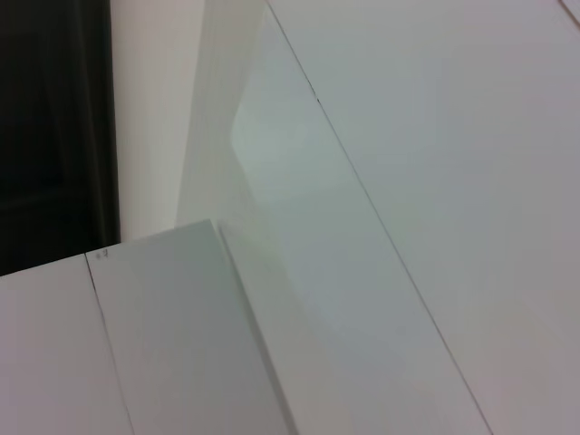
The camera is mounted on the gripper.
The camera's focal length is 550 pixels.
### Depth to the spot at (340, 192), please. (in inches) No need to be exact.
I'd say 34 inches.

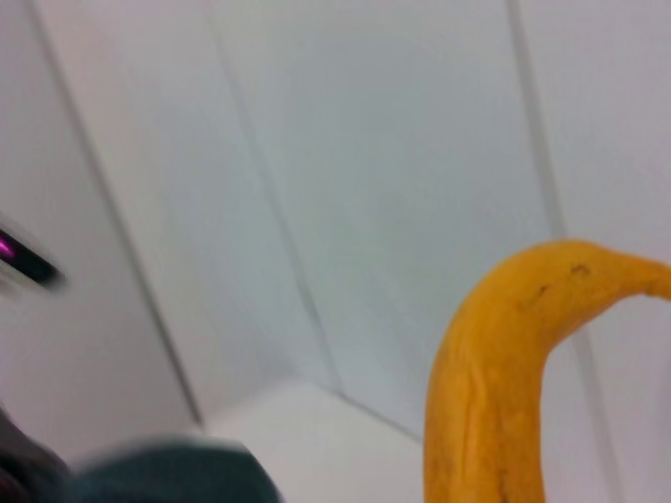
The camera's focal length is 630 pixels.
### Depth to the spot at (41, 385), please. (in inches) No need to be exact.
I'd say 56 inches.

